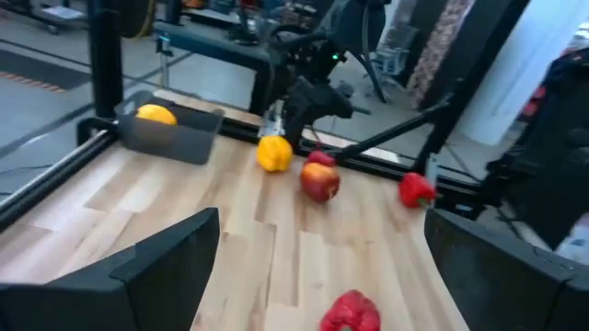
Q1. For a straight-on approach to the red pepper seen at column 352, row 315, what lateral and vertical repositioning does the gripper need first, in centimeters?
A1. right by 6 cm, then down by 24 cm

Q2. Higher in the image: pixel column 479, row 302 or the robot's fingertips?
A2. the robot's fingertips

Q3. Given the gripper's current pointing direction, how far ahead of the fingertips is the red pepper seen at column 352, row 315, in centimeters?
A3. around 19 cm

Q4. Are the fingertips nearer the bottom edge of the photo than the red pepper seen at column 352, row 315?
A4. no

